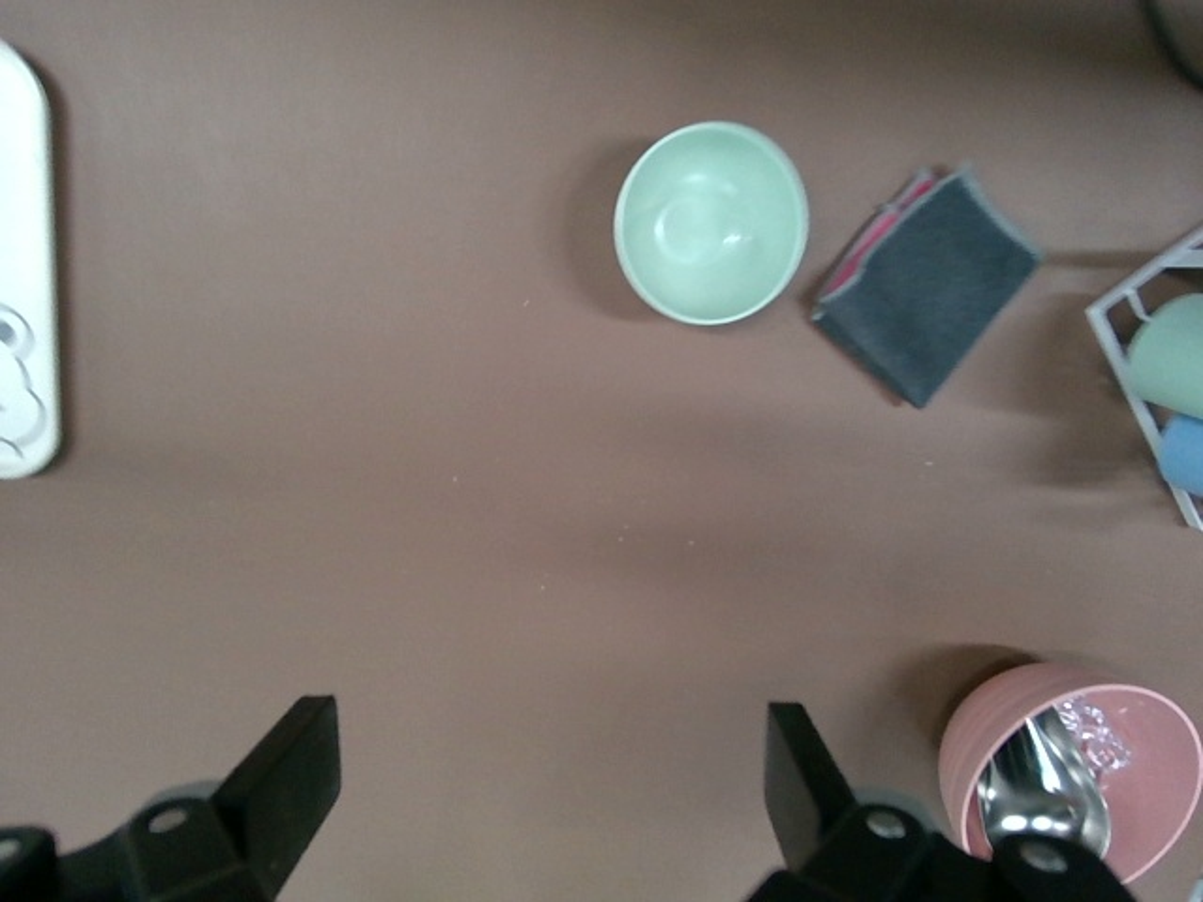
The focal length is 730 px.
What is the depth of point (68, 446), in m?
0.491
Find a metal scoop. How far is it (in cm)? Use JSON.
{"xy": [1038, 788], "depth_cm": 57.9}
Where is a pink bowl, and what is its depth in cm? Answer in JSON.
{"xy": [1151, 797], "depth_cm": 59.3}
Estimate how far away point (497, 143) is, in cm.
47.5
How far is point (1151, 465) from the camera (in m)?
0.589
